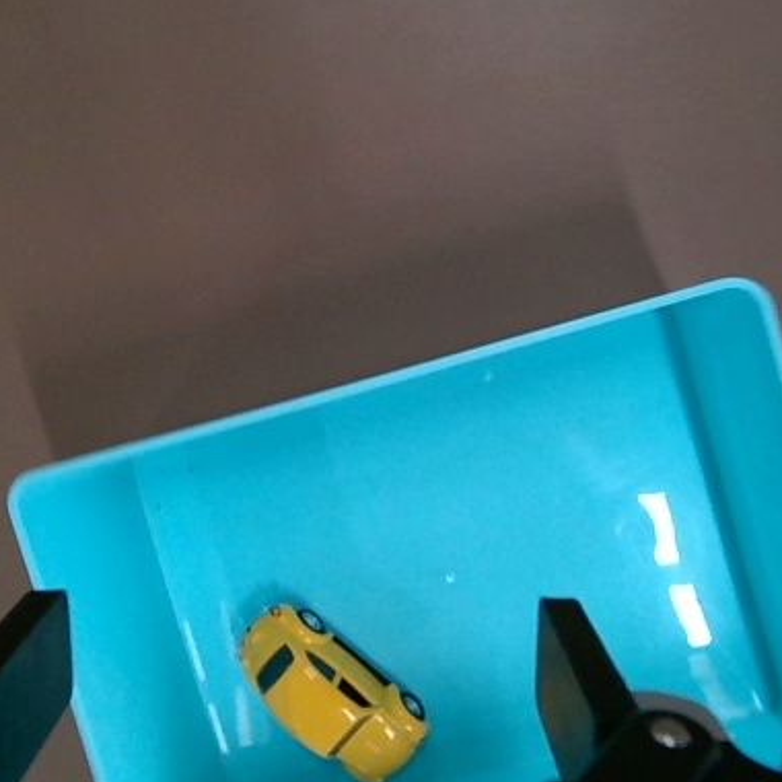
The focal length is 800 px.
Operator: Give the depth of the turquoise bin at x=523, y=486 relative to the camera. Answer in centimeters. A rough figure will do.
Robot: Looks like 42 cm.
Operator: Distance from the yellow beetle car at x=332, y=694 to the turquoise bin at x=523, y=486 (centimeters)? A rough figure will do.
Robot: Roughly 14 cm in a straight line.
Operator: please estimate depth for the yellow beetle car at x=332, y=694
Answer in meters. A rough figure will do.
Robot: About 0.40 m from the camera.
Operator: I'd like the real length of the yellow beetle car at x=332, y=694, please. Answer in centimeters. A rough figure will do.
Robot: Best guess, 10 cm.
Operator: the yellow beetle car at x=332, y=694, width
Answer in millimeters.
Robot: Just about 50 mm.
